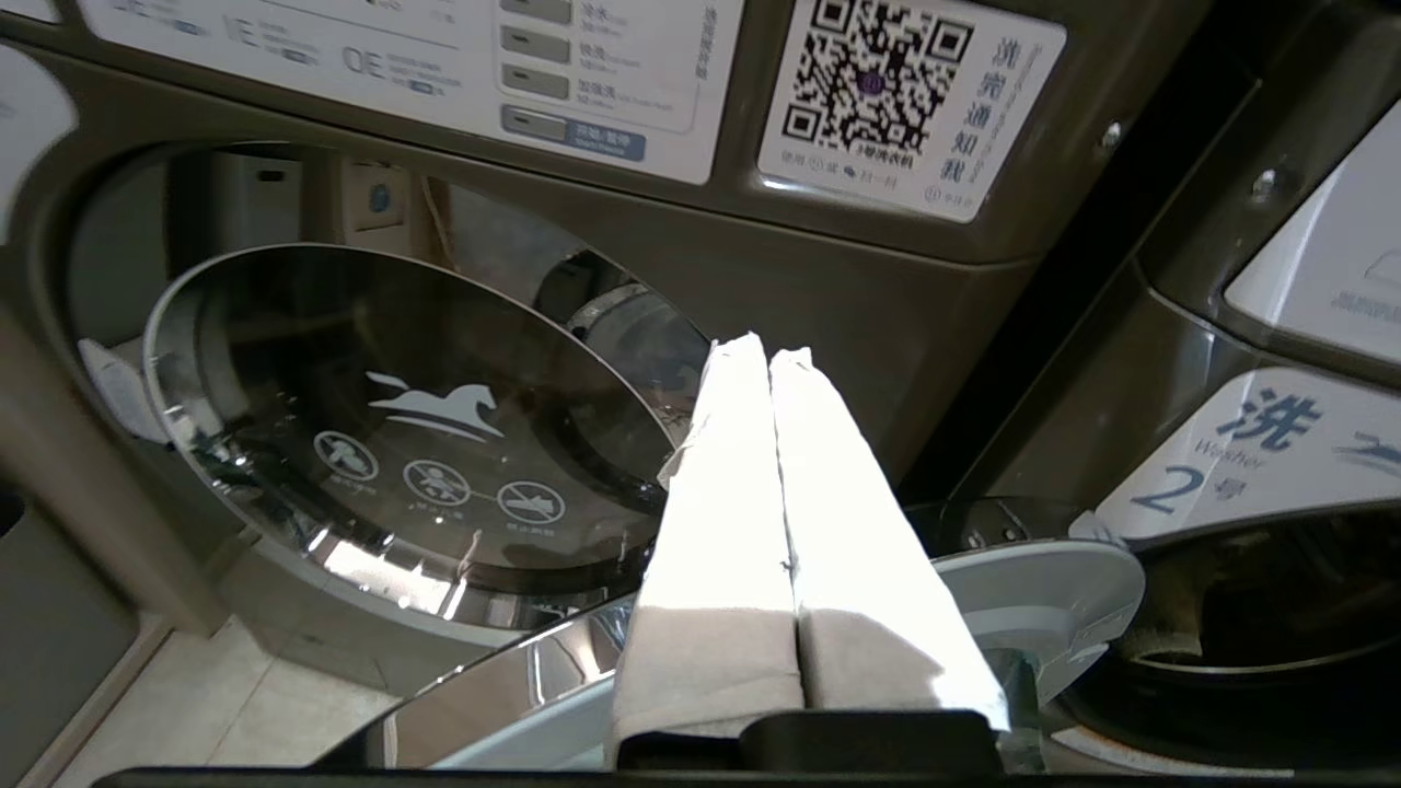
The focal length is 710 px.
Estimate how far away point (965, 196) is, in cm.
31.2
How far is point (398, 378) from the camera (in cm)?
50.7
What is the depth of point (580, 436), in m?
0.507
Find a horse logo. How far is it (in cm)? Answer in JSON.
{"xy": [460, 406], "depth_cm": 51.4}
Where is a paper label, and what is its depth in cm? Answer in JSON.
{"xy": [912, 78], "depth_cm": 27.8}
